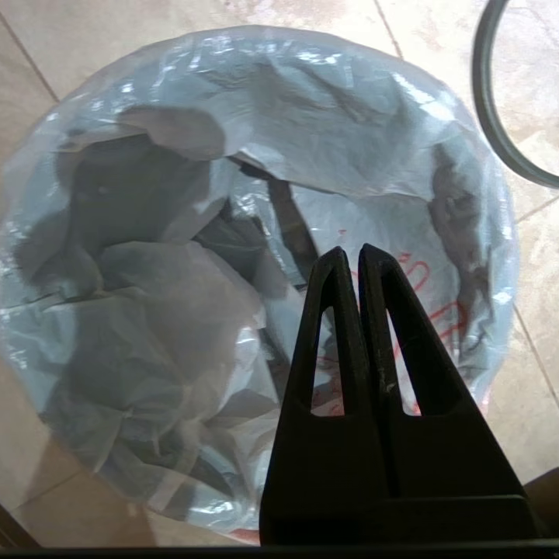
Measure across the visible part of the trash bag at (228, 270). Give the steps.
Physical size ~ 24.8 cm
Endpoints: (24, 385), (478, 131)
Size in the image = sqrt((478 - 24)**2 + (385 - 131)**2) = 520 px
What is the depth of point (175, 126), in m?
0.227
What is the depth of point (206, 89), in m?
0.216
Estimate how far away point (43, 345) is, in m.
0.256
